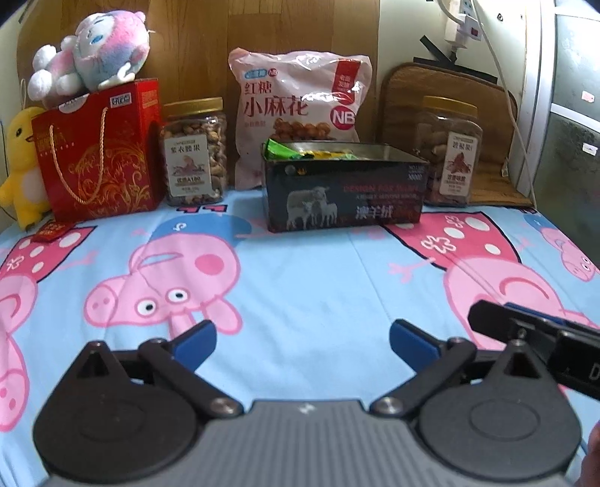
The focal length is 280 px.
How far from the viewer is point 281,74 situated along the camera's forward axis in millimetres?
354

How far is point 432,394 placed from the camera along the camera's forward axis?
0.064m

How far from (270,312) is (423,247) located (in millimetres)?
190

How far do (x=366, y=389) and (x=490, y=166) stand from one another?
0.619 meters

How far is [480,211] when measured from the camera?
1.290ft

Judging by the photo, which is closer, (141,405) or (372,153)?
(141,405)

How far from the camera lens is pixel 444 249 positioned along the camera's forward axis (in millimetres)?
297

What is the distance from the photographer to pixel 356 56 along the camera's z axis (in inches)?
15.38

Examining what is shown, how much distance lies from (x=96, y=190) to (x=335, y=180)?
1.062 ft

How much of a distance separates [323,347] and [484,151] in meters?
0.592

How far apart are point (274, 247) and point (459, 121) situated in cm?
32.0

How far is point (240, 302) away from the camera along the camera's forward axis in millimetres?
225

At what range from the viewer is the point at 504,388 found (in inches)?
2.15

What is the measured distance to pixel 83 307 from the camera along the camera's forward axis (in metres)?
0.198

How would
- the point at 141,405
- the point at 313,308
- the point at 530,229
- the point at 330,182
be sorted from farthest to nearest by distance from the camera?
the point at 530,229, the point at 330,182, the point at 313,308, the point at 141,405

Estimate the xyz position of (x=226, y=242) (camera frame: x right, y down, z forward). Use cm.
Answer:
(-8.6, -1.6, 29.5)

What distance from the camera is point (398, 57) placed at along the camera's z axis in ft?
1.314

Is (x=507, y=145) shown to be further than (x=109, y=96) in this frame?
Yes

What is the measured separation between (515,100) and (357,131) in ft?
1.399

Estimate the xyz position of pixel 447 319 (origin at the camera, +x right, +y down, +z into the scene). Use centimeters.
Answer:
(12.0, 5.3, 21.1)

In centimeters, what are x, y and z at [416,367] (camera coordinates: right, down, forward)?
(4.8, 4.8, 10.8)

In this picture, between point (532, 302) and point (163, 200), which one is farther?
point (163, 200)

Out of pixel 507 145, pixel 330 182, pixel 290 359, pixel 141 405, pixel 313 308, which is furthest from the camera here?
pixel 507 145
